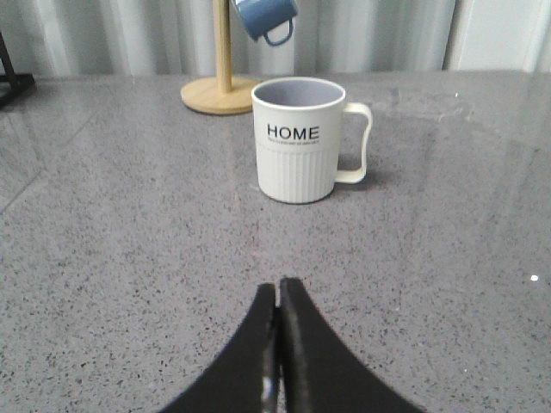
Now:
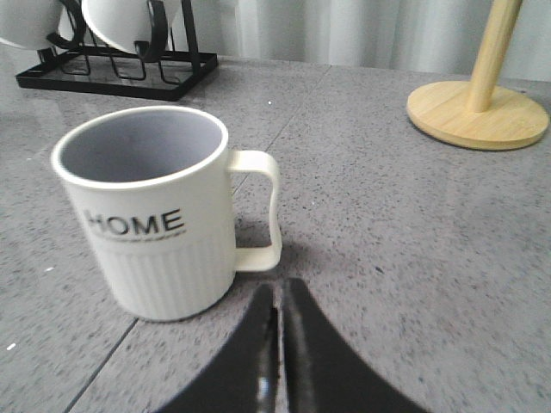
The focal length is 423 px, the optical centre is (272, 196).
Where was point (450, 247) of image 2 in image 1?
[197, 162]
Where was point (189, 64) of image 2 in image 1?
[8, 84]
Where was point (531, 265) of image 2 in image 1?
[239, 163]
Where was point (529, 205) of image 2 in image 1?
[246, 138]
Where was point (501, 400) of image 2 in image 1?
[209, 215]
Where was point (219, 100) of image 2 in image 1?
[37, 105]
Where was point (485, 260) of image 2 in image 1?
[214, 165]
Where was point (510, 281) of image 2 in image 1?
[226, 171]
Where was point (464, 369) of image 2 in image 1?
[192, 208]
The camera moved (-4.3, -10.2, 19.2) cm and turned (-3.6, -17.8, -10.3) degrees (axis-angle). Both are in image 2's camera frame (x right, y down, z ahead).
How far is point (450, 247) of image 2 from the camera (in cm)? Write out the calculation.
Same point in image 1: (197, 162)
Lens distortion: small
Corrected for the turn = (197, 162) rotated by (3.6, 17.8, 10.3) degrees = (339, 134)
Parallax in y = 134 - 247 = -113 px
Pixels from centre = 134 - 196 = -62 px
Depth = (focal length * move down - pixels from centre * move ahead) / parallax = (423 * (-10.2) - (-62) * 19.2) / (-113) = (-4314.6 - (-1190.4)) / (-113) = -3124.2 / (-113) = 27.6 cm
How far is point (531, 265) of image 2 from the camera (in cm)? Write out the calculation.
Same point in image 1: (239, 163)
Lens distortion: small
Corrected for the turn = (239, 163) rotated by (3.6, 17.8, 10.3) degrees = (381, 141)
Parallax in x = 381 - 531 = -150 px
Pixels from centre = 381 - 272 = 109 px
Depth = (focal length * move right - pixels from centre * move ahead) / parallax = (423 * (-4.3) - 109 * 19.2) / (-150) = (-1818.9 - 2092.8) / (-150) = -3911.7 / (-150) = 26.1 cm
